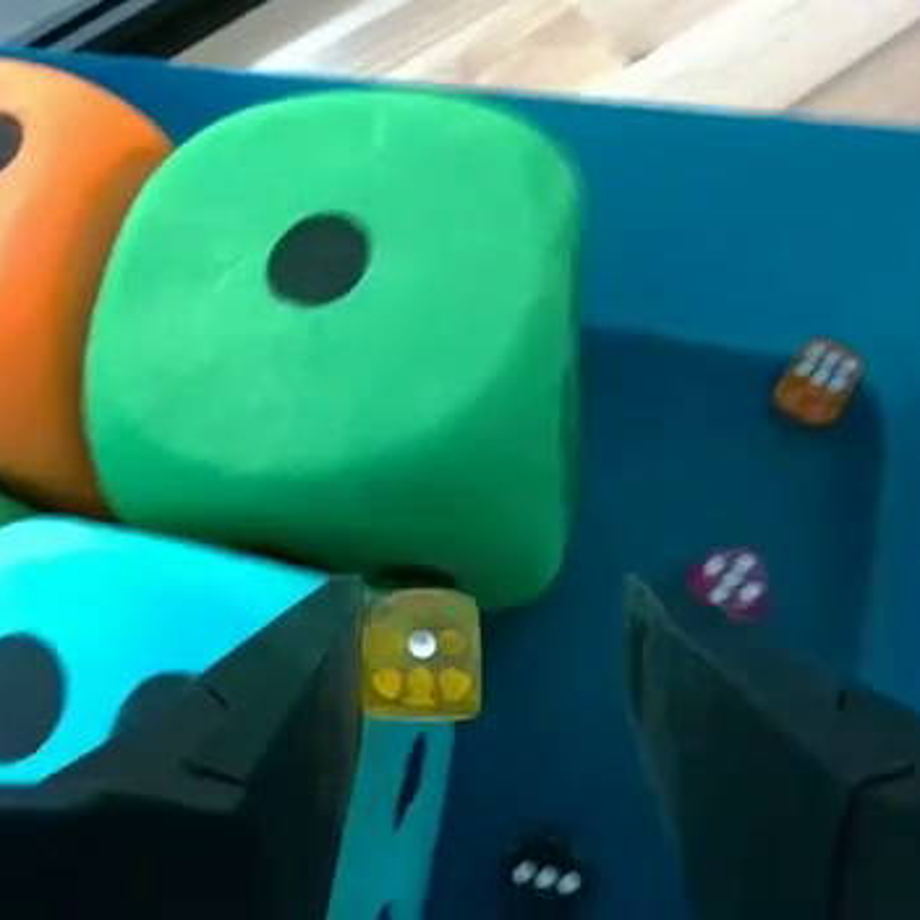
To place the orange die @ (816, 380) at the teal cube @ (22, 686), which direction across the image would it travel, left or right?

left

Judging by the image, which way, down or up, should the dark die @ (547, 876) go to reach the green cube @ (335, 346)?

up

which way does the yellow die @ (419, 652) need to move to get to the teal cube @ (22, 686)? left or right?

left

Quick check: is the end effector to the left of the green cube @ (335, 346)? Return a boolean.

False

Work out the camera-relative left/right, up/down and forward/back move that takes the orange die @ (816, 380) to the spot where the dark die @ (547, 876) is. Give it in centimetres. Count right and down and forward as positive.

(-6.1, 10.1, -1.5)

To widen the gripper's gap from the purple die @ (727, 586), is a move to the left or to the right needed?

left

